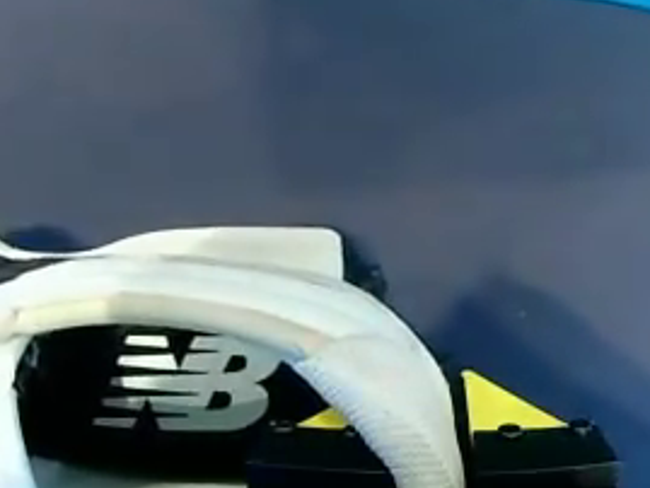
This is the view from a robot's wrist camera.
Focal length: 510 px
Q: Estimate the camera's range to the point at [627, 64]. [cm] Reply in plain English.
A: The range from the camera to the point at [627, 64] is 32.3 cm.
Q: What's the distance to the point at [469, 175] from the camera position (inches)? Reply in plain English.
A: The point at [469, 175] sits 11.7 in from the camera.
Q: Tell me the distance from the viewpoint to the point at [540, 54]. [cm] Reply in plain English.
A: From where the picture was taken, the point at [540, 54] is about 31.2 cm away.
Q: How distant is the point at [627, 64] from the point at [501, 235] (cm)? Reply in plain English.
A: The direct distance between the point at [501, 235] and the point at [627, 64] works out to 18.2 cm.
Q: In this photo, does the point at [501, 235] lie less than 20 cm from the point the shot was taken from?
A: No
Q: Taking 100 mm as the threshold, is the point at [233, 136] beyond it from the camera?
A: Yes
